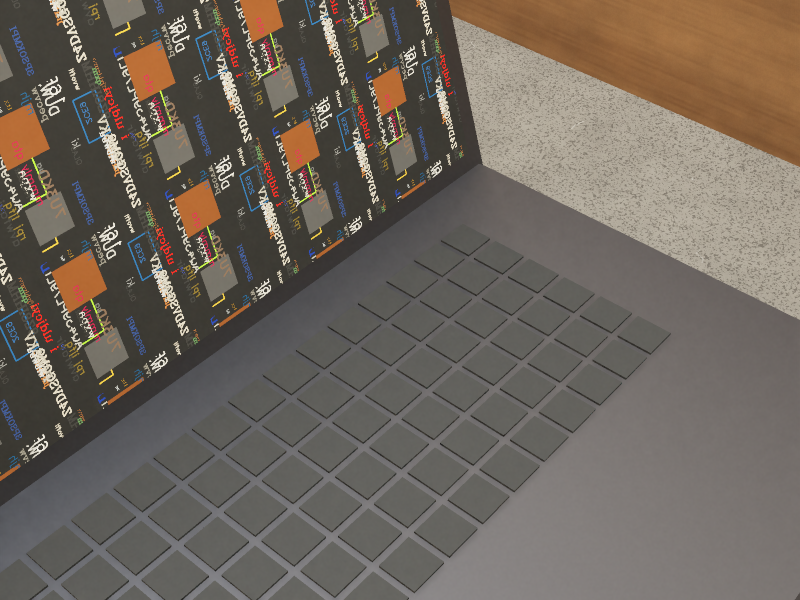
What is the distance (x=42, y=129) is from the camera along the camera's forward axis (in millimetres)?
400

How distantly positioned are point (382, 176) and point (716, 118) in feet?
1.100

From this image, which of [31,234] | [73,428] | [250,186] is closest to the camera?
[31,234]

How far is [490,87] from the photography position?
0.653 meters

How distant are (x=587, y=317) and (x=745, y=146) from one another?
0.181m

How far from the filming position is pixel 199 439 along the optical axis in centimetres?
44.2

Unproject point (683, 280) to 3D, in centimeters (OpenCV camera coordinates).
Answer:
(12.6, -0.9, 51.5)

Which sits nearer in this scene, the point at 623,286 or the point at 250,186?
the point at 250,186

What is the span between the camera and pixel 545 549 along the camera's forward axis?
40.7 centimetres

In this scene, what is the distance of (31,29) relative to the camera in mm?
390

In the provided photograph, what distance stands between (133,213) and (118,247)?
0.046 ft

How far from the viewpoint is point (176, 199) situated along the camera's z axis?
447mm

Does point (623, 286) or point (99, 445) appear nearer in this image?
point (99, 445)

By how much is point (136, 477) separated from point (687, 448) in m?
0.207

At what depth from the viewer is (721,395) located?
1.521ft

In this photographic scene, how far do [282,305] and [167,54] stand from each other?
0.120 meters

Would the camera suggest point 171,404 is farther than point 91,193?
Yes

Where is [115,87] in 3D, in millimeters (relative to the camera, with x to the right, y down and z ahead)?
(-102, -76, 418)

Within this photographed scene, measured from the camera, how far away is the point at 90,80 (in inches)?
16.15

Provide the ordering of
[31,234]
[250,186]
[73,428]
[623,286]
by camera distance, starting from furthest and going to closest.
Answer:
[623,286] → [250,186] → [73,428] → [31,234]

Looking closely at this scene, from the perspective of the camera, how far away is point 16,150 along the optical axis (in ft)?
1.295

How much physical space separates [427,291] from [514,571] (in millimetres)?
147

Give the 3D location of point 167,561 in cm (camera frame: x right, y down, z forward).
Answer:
(-8.0, 9.0, 40.0)
